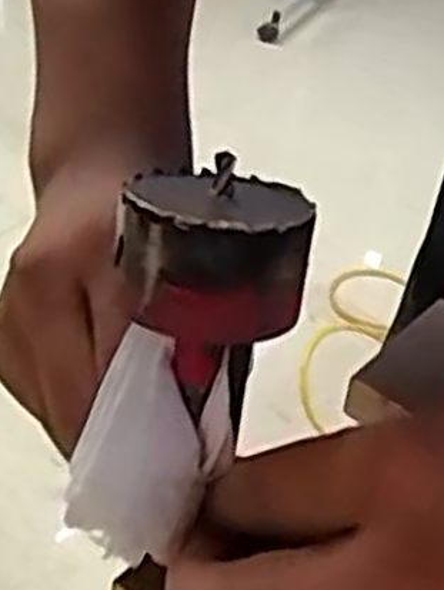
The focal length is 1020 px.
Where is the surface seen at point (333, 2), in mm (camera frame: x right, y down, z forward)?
(308, -810, 2778)

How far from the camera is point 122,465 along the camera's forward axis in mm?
260

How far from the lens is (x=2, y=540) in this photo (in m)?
1.373

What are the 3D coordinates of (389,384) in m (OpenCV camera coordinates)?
(0.059, 0.031, 0.363)

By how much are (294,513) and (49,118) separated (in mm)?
196

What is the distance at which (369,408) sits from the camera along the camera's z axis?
34.0 cm

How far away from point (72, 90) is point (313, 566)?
0.212 m

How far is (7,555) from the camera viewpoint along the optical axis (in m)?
1.355

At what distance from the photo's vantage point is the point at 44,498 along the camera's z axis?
1.435m

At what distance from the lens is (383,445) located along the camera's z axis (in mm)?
228

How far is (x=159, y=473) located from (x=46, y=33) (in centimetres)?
20.0

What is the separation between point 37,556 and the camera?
135.5 cm

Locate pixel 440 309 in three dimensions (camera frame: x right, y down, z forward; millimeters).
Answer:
(81, 5, 376)

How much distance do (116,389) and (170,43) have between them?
0.553ft

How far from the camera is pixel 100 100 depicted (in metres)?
0.358

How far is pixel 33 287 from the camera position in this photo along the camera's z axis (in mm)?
294
